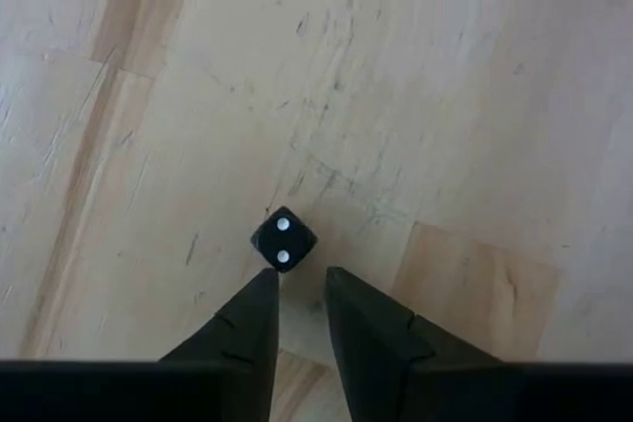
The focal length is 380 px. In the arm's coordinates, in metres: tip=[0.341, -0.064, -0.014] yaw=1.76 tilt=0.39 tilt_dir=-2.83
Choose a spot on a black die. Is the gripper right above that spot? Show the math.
Black die: pixel (284, 238)
Spot straight below the gripper: (305, 279)
Offset right in the picture: about -0.006 m
Offset up in the picture: about 0.012 m
Picture right, in the arm's axes = (cos(yaw), sin(yaw)) = (cos(1.76), sin(1.76)) = (-0.188, 0.982)
Picture up, in the arm's axes = (-sin(yaw), cos(yaw)) = (-0.982, -0.188)
Move = offset right * picture right + offset up * picture up = -0.006 * (-0.188, 0.982) + 0.012 * (-0.982, -0.188) = (-0.011, -0.008) m
Goal = tip + move = (0.341, -0.064) + (-0.011, -0.008) = (0.330, -0.072) m
Length of the move = sqrt((-0.011)^2 + (-0.008)^2) = 0.014 m
Lined up (within 0.02 m)? 0.014 < 0.02, so yes
